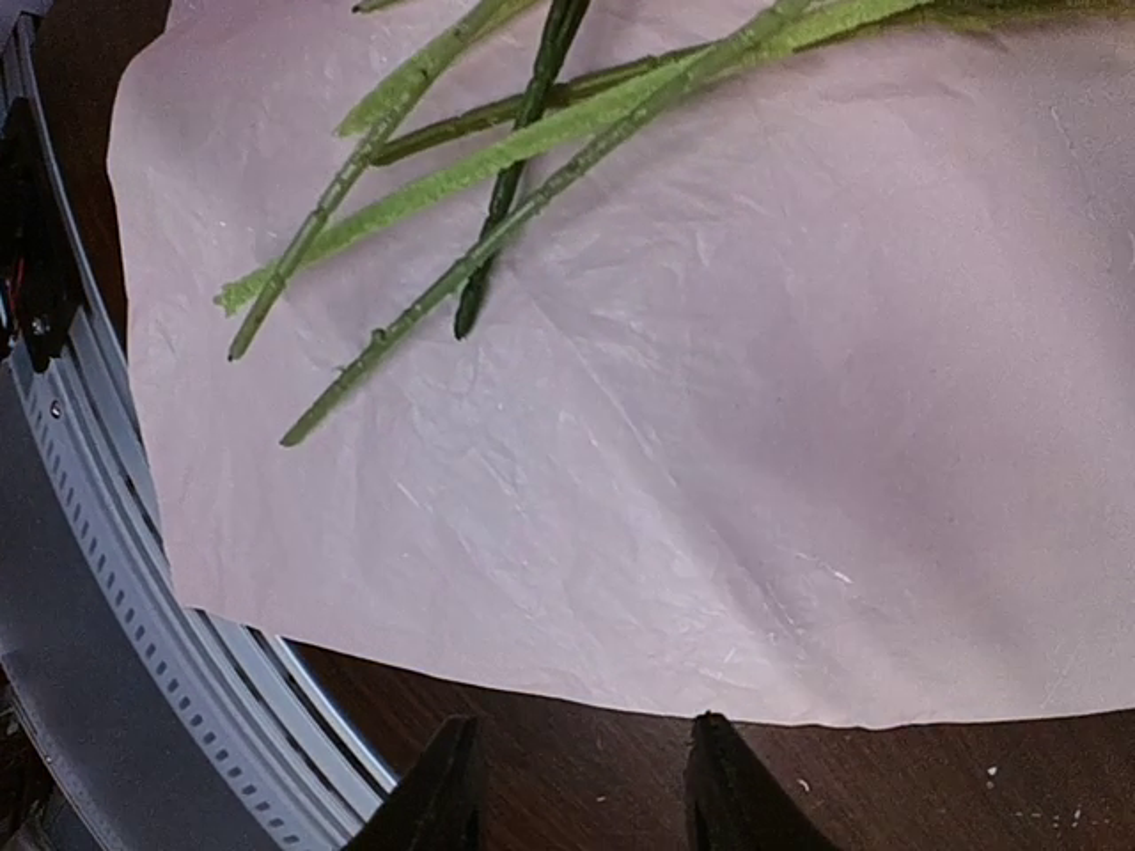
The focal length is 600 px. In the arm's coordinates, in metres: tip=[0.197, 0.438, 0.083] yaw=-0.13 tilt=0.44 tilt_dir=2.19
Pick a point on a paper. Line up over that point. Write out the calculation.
Paper: pixel (774, 442)
Going straight down, the gripper lands at: (663, 598)
Gap right in the picture ≈ 0.028 m
Gap up in the picture ≈ 0.044 m
Picture right, in the arm's axes = (cos(yaw), sin(yaw)) = (cos(-0.13), sin(-0.13)) = (0.992, -0.130)
Picture up, in the arm's axes = (-sin(yaw), cos(yaw)) = (0.130, 0.992)
Move = gap right * picture right + gap up * picture up = 0.028 * (0.992, -0.130) + 0.044 * (0.130, 0.992) = (0.033, 0.040) m
Target = tip + move = (0.197, 0.438) + (0.033, 0.040) = (0.230, 0.478) m
Distance to move = sqrt(0.033^2 + 0.040^2) = 0.052 m
Already lined up (within 0.02 m)? 0.052 >= 0.02, so no
